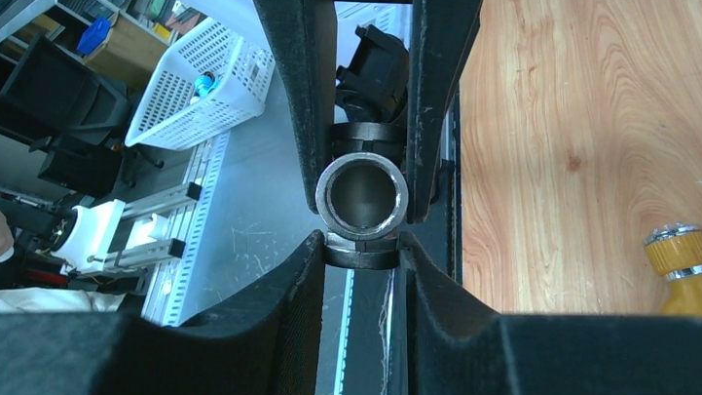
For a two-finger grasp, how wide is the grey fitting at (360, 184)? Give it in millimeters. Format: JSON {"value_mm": 26}
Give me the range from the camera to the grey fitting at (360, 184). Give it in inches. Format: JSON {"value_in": 4.9}
